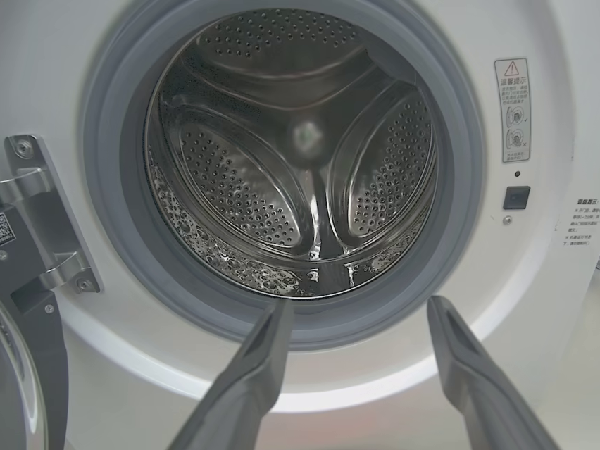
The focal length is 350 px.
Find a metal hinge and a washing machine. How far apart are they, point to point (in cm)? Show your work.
Metal hinge: at (45, 208), depth: about 24.2 cm
Washing machine: at (377, 99), depth: about 50.3 cm
Gap across the image: about 32.2 cm
Depth gap = 50.3 - 24.2 = 26.1 cm
Total distance = sqrt(gap across the image^2 + depth gap^2) = sqrt(32.2^2 + 26.1^2) = 41.4 cm
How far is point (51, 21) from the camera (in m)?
0.196
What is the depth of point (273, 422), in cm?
35.5
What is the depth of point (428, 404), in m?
0.366
